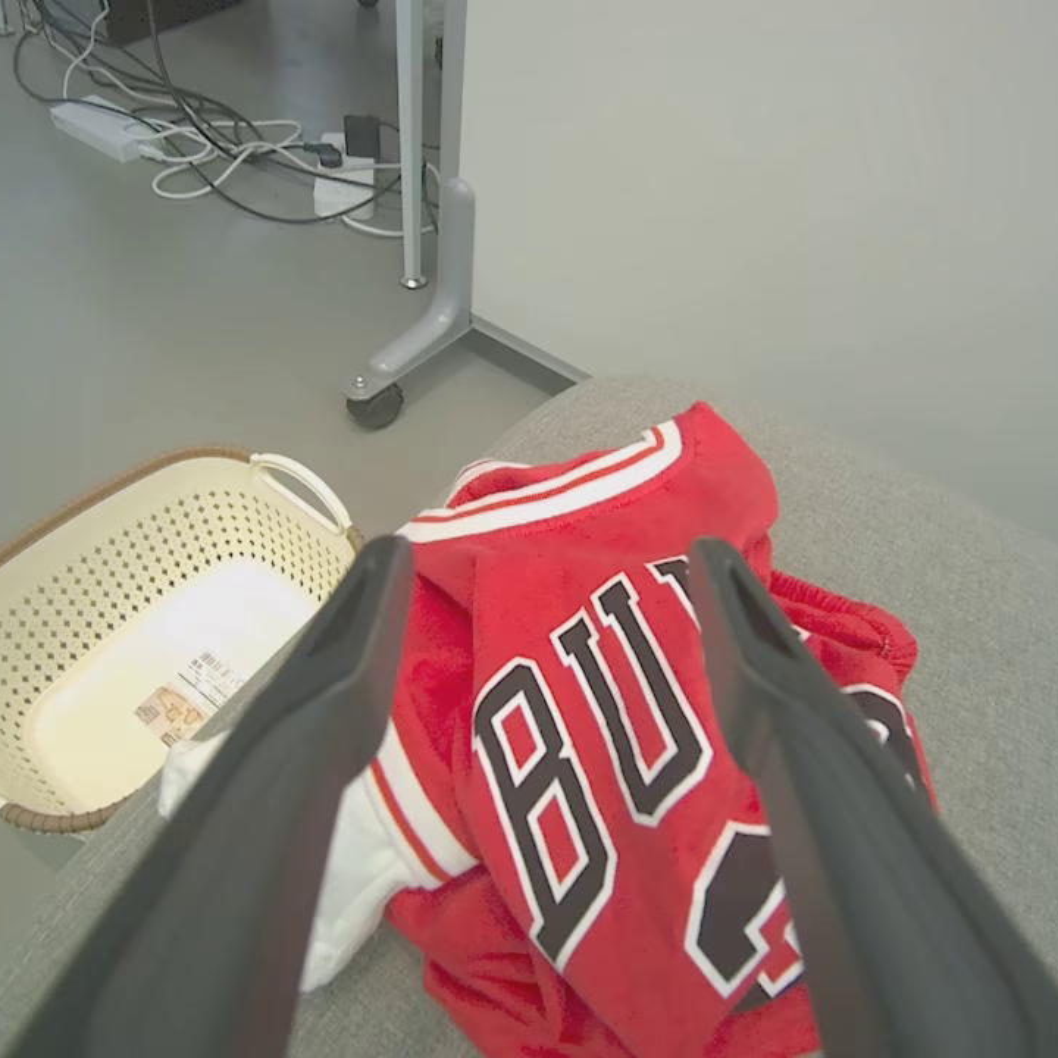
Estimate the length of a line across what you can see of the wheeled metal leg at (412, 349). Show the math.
Actual size ≈ 27.9 cm
Edges: (374, 428), (472, 226)
Apparent size = √((472 − 374)² + (428 − 226)²) = 225 px
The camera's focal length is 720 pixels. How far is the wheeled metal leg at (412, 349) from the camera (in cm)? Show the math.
Depth = focal length × actual size ÷ apparent size = 720 × 27.9 ÷ 225 = 89.3 cm
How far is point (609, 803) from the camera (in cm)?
17.2
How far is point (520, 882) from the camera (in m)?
0.170
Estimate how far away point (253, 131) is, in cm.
135.8
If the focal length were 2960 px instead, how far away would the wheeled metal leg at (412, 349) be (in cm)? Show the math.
Depth = focal length × actual size ÷ apparent size = 2960 × 27.9 ÷ 225 = 367.0 cm
